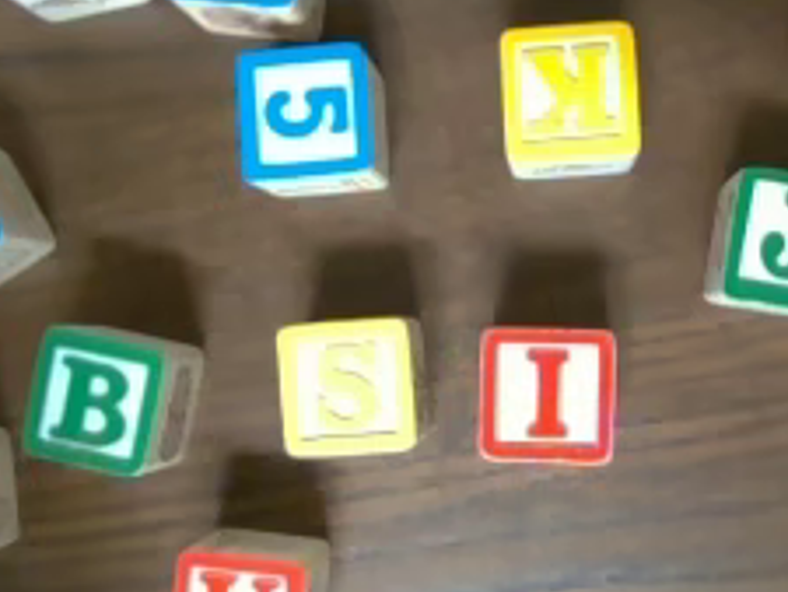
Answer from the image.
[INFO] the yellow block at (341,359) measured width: 0.030 metres
